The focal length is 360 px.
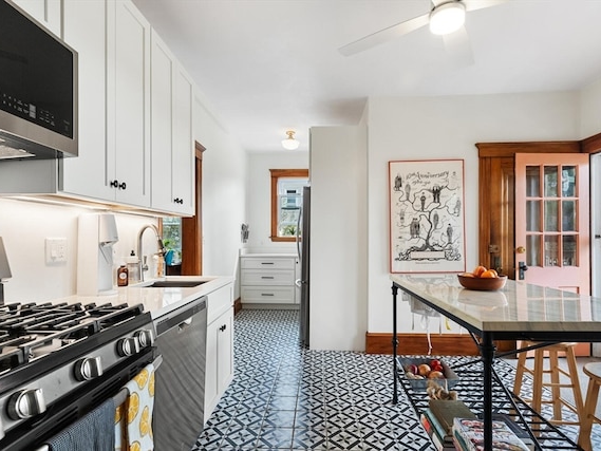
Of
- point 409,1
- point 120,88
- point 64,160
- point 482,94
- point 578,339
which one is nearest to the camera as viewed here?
point 578,339

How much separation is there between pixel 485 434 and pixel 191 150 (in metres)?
2.51

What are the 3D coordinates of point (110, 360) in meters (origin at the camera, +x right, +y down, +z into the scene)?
(-0.58, 0.41, 1.10)

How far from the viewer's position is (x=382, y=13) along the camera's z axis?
2.21m

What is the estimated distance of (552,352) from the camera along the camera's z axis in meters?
2.11

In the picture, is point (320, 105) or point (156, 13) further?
point (320, 105)

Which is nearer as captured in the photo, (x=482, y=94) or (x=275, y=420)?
(x=275, y=420)

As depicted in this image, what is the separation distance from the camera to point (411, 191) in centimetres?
354

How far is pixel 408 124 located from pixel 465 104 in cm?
60

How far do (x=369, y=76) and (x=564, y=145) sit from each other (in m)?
2.07

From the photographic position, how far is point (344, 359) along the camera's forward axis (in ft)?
11.2

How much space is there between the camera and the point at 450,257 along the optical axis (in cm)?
351

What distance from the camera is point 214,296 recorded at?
228 cm

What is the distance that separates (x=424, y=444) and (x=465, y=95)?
3103 millimetres

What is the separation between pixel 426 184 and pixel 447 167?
0.88 feet

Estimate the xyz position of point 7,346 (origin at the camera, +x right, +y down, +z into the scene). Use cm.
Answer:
(-71, 30, 88)

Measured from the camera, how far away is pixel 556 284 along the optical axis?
3.40 meters

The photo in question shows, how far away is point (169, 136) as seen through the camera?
2.34 metres

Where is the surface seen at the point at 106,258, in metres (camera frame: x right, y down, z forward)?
(-1.04, 0.18, 1.91)

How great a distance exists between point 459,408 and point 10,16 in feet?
7.73

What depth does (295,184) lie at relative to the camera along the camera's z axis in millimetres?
6374

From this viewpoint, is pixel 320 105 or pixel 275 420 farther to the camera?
pixel 320 105

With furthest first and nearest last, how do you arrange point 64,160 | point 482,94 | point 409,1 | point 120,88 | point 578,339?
point 482,94 → point 409,1 → point 120,88 → point 64,160 → point 578,339
